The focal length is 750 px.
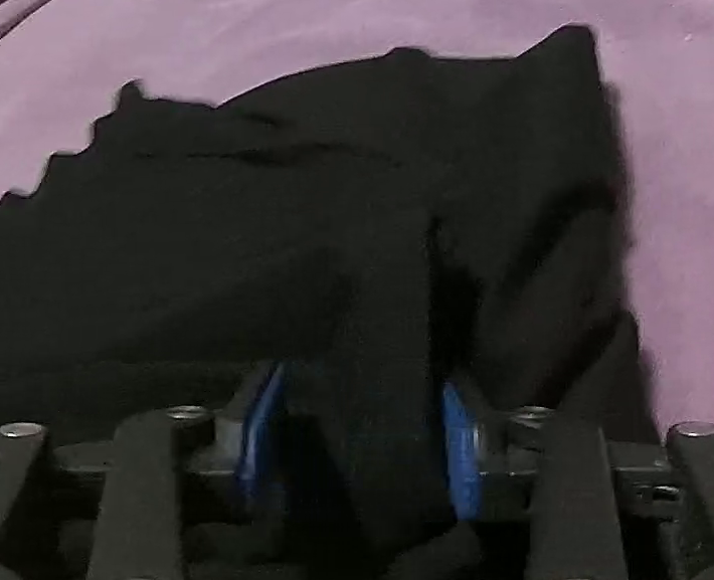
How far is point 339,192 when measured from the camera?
0.23 m

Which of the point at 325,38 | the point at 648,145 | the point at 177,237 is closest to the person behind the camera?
the point at 648,145

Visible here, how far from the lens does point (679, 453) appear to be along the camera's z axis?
0.279 feet

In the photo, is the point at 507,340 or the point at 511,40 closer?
the point at 507,340

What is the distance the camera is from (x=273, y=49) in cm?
32.4

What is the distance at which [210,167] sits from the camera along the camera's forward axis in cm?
27.2

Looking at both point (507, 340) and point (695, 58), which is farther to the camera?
point (695, 58)

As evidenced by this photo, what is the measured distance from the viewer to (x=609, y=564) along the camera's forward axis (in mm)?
64

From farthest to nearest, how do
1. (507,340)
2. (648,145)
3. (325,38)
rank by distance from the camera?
(325,38) > (648,145) > (507,340)

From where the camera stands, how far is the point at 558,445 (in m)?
0.09

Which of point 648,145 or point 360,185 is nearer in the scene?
point 648,145

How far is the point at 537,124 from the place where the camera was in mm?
177

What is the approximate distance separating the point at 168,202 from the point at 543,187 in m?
0.16

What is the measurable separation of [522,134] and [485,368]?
64 millimetres

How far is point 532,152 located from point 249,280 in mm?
80

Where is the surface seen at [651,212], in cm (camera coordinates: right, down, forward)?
(7.4, -1.8, 17.8)

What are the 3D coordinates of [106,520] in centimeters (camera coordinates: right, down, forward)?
(-2.6, 2.4, 7.2)

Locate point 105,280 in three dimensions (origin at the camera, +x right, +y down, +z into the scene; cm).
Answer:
(-9.1, -0.2, 26.1)

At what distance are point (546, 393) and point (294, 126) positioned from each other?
0.15 meters

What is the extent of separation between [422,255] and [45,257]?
19.1 cm

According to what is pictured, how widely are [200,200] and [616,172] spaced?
14.9 cm

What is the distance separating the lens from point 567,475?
0.268ft

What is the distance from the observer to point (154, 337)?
0.21m
